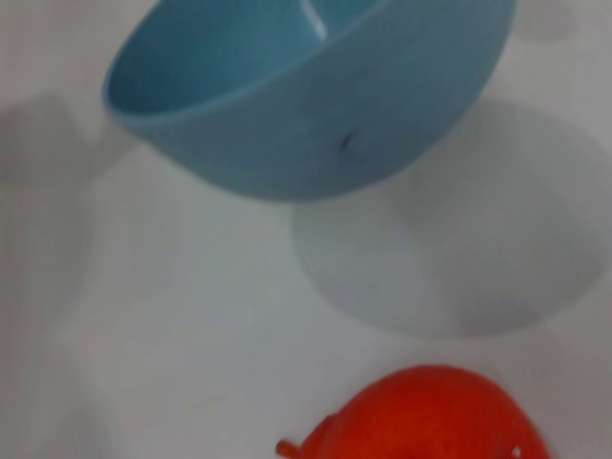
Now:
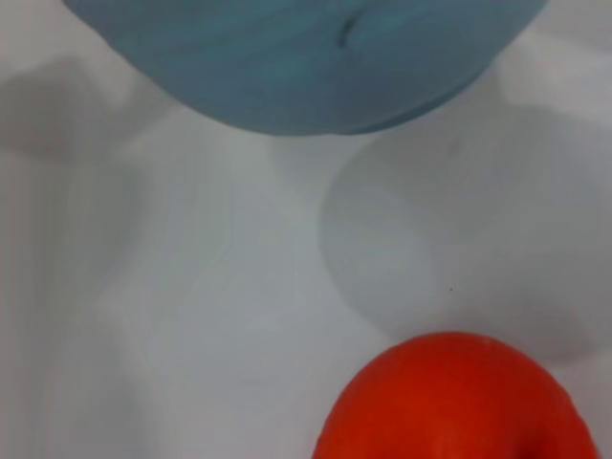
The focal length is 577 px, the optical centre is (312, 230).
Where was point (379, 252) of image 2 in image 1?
[312, 256]
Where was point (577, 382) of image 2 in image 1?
[487, 353]
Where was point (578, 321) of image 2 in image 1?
[486, 299]
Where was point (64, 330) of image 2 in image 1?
[30, 359]
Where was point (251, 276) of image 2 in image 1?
[199, 290]
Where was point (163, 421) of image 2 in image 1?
[125, 431]
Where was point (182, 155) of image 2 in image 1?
[128, 183]
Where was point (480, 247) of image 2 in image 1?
[401, 241]
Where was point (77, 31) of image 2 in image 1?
[22, 73]
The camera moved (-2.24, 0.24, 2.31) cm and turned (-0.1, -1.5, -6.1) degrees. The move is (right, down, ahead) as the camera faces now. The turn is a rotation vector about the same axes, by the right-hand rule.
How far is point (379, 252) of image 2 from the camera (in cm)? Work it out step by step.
Same point in image 1: (312, 256)
Lens distortion: small
With the camera's turn undone = (312, 256) rotated by (0.1, 1.5, 6.1) degrees = (324, 256)
Disparity in x = 324 - 379 = -55 px
Pixels from centre = 324 - 312 = 12 px
Depth = (focal length * move right - pixels from centre * move ahead) / disparity = (577 * (-2.24) - 12 * 2.31) / (-55) = (-1292.48 - 27.72) / (-55) = -1320.2 / (-55) = 24.0 cm
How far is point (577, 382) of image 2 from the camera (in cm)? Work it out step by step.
Same point in image 1: (487, 353)
Lens distortion: small
With the camera's turn undone = (487, 353) rotated by (0.1, 1.5, 6.1) degrees = (489, 372)
Disparity in x = 489 - 577 = -88 px
Pixels from centre = 489 - 312 = 177 px
Depth = (focal length * move right - pixels from centre * move ahead) / disparity = (577 * (-2.24) - 177 * 2.31) / (-88) = (-1292.48 - 408.87) / (-88) = -1701.35 / (-88) = 19.3 cm
